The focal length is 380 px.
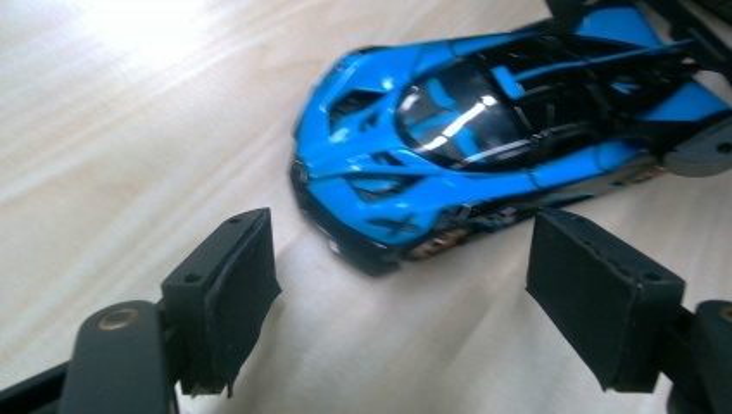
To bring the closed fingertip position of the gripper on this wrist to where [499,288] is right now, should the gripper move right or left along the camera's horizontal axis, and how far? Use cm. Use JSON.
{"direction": "right", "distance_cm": 3.1}

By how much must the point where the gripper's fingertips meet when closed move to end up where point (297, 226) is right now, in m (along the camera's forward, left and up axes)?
(0.005, 0.032, 0.000)

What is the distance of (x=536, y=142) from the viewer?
0.335 feet

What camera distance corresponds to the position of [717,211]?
0.138m

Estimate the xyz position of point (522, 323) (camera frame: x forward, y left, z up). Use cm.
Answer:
(11.2, -4.8, -3.5)

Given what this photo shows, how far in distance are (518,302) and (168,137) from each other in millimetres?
127

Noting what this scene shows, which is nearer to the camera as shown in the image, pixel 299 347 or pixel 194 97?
pixel 299 347

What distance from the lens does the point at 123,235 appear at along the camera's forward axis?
111mm

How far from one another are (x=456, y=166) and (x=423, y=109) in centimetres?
1.8

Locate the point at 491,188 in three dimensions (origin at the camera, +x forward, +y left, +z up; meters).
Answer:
(0.100, -0.034, 0.005)

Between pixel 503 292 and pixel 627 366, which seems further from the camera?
pixel 503 292

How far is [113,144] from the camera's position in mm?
123

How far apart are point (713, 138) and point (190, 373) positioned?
13.8 cm

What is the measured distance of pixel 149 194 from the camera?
0.117 m

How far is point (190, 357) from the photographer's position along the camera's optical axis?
6.2 centimetres

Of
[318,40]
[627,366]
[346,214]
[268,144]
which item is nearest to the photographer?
[627,366]

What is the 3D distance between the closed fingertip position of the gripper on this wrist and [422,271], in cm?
1.6

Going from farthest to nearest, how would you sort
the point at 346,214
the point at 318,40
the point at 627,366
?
the point at 318,40, the point at 346,214, the point at 627,366

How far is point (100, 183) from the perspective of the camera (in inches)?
4.61

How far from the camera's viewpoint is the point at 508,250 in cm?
12.2

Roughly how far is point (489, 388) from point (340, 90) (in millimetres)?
92

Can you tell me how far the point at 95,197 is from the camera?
0.115m

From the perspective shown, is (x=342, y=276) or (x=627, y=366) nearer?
(x=627, y=366)

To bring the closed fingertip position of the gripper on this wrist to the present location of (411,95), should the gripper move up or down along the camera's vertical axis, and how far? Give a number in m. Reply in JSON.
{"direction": "up", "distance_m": 0.037}

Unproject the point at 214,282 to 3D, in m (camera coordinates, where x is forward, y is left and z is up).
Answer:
(0.064, 0.026, -0.013)

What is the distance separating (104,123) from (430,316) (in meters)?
0.125

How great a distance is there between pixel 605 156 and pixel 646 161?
0.060ft
